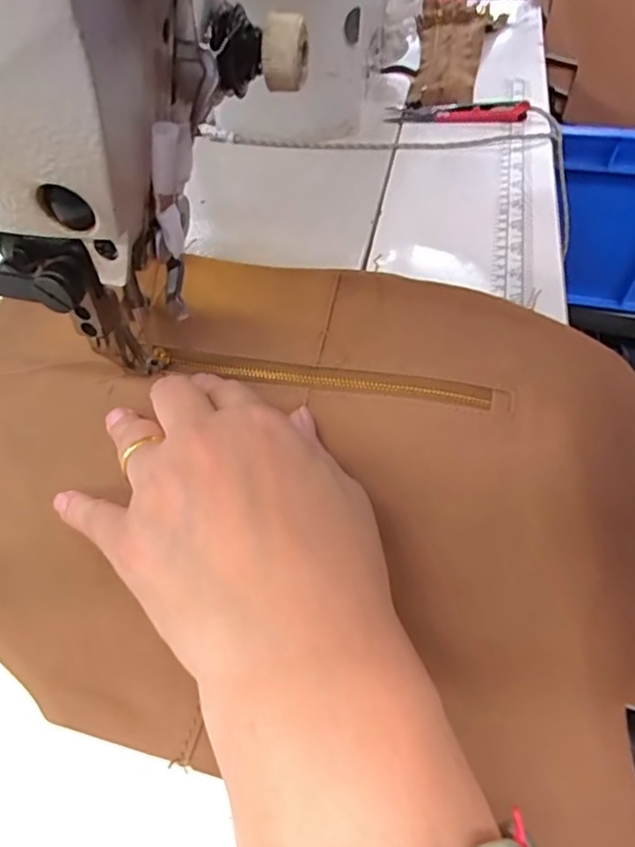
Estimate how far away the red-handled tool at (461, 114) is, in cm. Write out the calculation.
Edges: (400, 112), (529, 112)
Physical size parallel to the image plane ≈ 10.1 cm
Size in the image = 529 - 400 = 129 px
Focal length ≈ 540 px
Distance = focal length × physical size / size in the image = 540 × 10.1 / 129 = 42.3 cm
